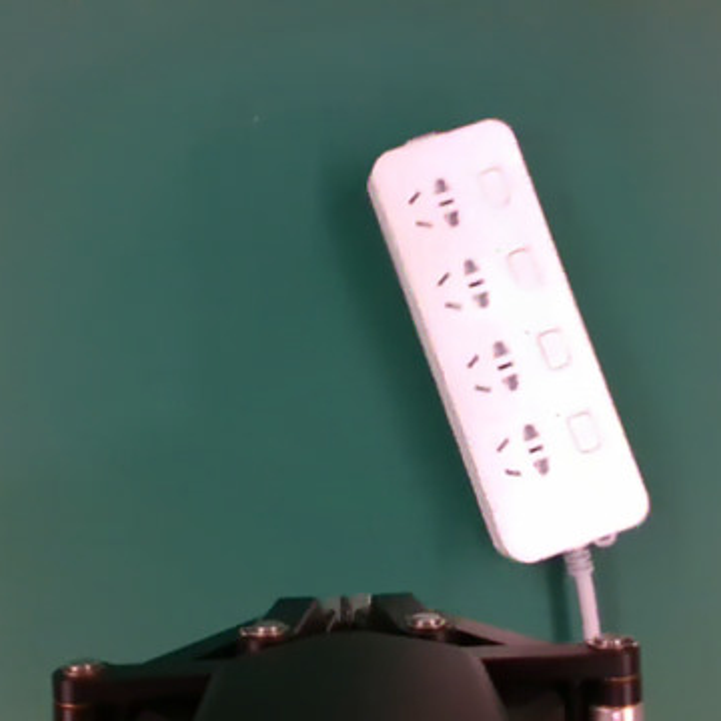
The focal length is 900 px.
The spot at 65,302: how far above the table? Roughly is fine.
It's 0 mm up.
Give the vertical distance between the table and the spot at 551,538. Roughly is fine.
It's 28 mm up.
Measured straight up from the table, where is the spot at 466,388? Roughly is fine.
Its height is 28 mm.
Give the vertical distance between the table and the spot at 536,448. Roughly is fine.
Its height is 28 mm.
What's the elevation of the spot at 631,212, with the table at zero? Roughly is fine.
It's 0 mm up.
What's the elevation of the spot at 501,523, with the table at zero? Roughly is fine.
Its height is 27 mm.
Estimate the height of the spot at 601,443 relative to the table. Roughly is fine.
Its height is 27 mm.
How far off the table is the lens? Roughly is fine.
The camera is at 451 mm.
